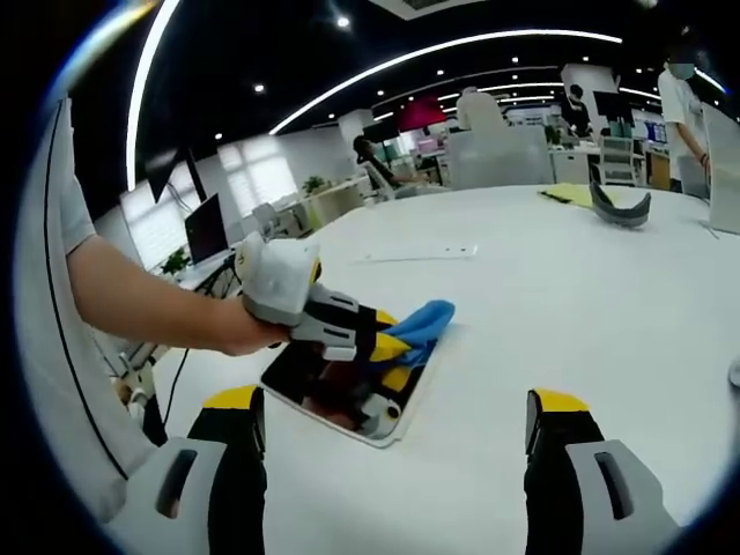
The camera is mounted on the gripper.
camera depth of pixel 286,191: 4.613 m
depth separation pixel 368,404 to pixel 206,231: 0.523 m
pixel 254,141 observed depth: 3.879 m
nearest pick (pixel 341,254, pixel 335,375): pixel 335,375
